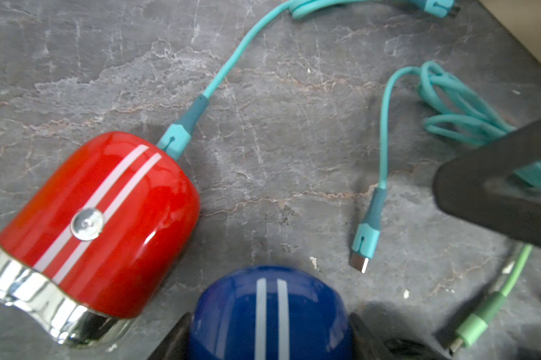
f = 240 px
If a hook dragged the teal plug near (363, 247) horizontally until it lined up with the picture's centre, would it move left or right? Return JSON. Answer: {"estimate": "left"}
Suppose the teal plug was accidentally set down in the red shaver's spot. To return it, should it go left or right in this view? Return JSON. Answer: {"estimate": "right"}
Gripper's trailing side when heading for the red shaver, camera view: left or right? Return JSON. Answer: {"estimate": "right"}
